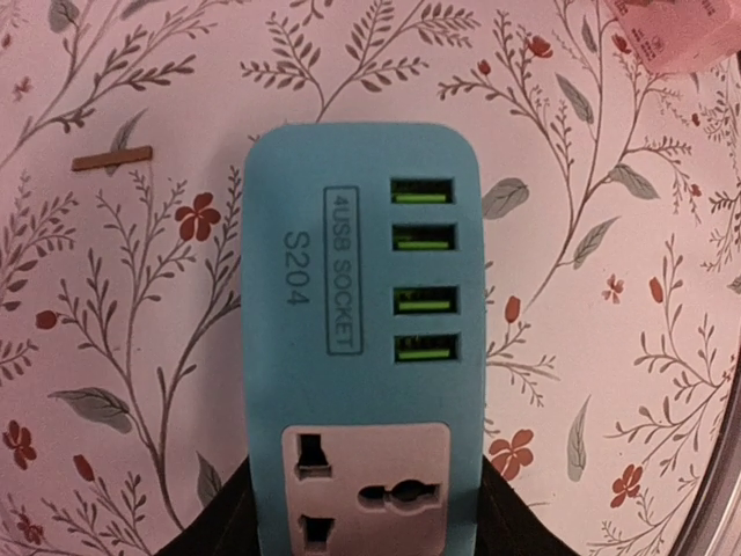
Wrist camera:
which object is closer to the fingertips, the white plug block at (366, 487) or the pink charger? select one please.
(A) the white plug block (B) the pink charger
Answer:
A
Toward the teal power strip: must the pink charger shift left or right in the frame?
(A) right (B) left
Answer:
B
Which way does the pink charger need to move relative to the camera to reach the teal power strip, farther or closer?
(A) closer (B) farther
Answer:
A
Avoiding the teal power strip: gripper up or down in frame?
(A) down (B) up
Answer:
A
